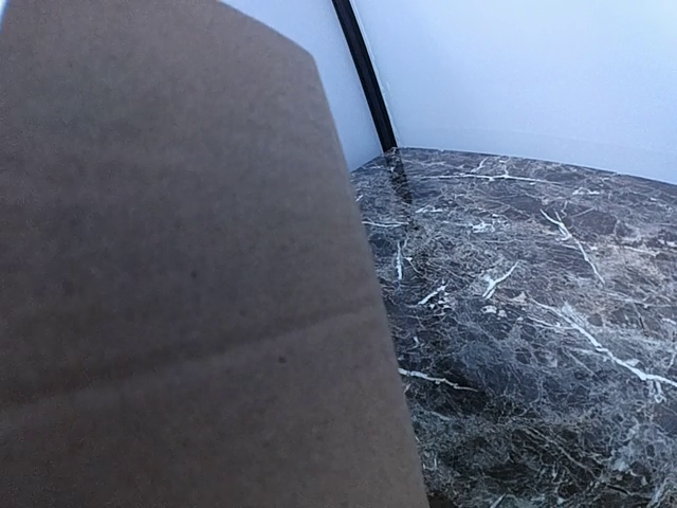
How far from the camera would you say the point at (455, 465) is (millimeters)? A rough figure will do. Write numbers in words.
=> two hundred twenty-seven millimetres
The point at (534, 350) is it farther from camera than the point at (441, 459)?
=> yes
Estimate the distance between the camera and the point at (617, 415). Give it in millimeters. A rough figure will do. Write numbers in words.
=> one hundred ninety-seven millimetres
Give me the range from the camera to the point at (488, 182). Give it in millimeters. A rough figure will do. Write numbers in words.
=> five hundred sixty-two millimetres
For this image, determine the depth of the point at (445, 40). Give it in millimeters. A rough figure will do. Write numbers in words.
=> six hundred seven millimetres
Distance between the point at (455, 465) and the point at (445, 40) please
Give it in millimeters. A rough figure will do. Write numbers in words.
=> seven hundred seven millimetres
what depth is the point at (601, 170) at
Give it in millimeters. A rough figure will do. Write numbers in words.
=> four hundred sixty-nine millimetres
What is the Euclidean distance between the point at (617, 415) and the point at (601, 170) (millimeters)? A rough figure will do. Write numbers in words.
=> four hundred forty millimetres
